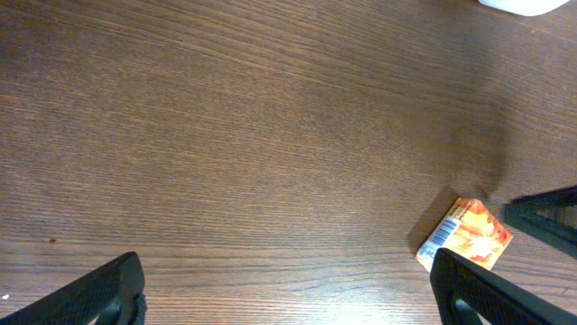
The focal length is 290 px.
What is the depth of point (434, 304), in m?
0.272
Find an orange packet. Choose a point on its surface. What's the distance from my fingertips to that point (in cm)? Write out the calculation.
Where the fingertips would meet: pixel (285, 267), depth ≈ 9.5 cm
Orange packet: pixel (470, 233), depth ≈ 24.8 cm
Forward = object depth - fingertip depth = 24.8 - 9.5 = 15.3 cm
Right of the fingertips ≈ 15.6 cm
Down from the fingertips ≈ 2.6 cm
Straight-line distance = sqrt(forward^2 + right^2 + down^2) = sqrt(15.3^2 + 15.6^2 + 2.6^2) = 22.0 cm
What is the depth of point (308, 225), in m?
0.239
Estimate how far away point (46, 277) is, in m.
0.191
